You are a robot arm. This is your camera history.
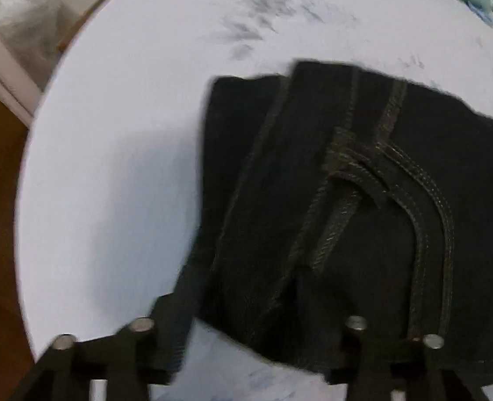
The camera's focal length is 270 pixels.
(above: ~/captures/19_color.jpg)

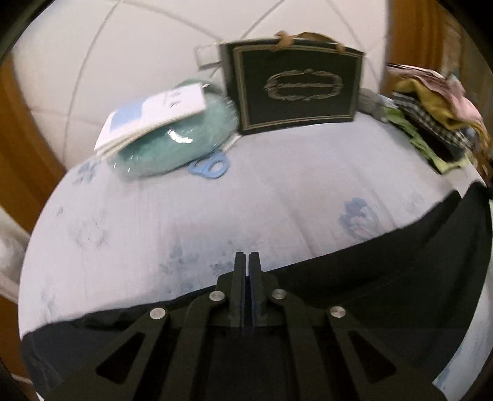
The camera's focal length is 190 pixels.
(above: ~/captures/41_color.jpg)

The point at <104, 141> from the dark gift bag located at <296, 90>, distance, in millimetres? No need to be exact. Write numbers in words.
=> Three hundred thirty-five millimetres
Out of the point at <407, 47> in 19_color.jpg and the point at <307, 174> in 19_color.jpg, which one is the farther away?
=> The point at <407, 47> in 19_color.jpg
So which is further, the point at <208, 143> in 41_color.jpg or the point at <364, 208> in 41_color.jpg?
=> The point at <208, 143> in 41_color.jpg
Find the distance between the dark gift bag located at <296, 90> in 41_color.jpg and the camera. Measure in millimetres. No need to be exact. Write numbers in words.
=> Two hundred ninety-one millimetres
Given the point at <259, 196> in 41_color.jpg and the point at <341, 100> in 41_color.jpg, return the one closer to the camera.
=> The point at <259, 196> in 41_color.jpg
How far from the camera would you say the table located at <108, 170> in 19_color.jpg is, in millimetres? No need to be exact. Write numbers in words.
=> One hundred seventy-seven millimetres
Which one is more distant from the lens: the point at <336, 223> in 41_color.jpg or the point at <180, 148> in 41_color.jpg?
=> The point at <180, 148> in 41_color.jpg
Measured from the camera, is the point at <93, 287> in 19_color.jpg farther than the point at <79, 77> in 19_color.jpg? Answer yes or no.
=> No
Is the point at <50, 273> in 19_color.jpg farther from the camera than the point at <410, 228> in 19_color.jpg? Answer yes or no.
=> Yes
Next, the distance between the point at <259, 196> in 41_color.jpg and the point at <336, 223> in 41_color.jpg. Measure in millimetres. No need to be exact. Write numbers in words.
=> One hundred six millimetres
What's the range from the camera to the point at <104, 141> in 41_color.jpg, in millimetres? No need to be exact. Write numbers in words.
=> Two hundred ten millimetres
